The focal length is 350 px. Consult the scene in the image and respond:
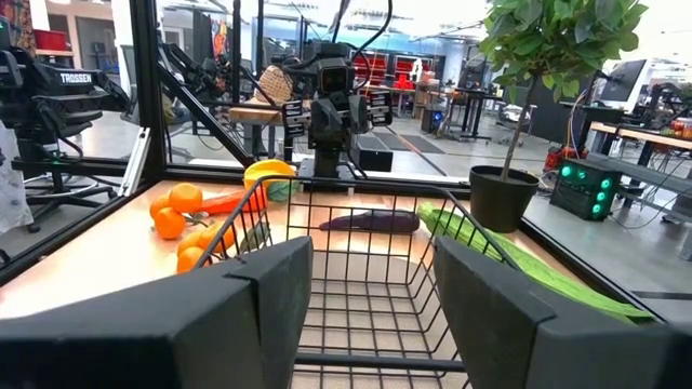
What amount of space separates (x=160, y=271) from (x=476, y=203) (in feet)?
1.766

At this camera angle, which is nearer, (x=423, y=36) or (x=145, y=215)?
(x=145, y=215)

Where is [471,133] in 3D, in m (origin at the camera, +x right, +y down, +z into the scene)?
(1.768, -0.857, 4.829)

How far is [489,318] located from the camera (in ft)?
0.247

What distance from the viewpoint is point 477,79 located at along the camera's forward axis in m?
4.878

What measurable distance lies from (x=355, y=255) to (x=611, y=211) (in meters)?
4.114

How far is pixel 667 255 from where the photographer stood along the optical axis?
2754 mm

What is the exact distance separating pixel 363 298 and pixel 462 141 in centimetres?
459.7

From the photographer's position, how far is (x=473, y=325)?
0.269 feet

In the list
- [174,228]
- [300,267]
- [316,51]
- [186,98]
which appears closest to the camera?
[300,267]

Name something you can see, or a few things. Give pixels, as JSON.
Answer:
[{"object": "basket", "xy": [358, 238]}]

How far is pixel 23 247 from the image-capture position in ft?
1.476

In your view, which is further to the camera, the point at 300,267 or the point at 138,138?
the point at 138,138

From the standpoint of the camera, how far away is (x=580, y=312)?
0.202 ft

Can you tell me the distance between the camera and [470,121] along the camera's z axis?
16.341ft

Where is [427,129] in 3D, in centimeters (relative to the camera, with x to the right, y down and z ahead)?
(119.6, -94.8, 500.7)

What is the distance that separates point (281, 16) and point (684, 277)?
4064mm

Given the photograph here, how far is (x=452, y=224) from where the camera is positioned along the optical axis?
553 mm
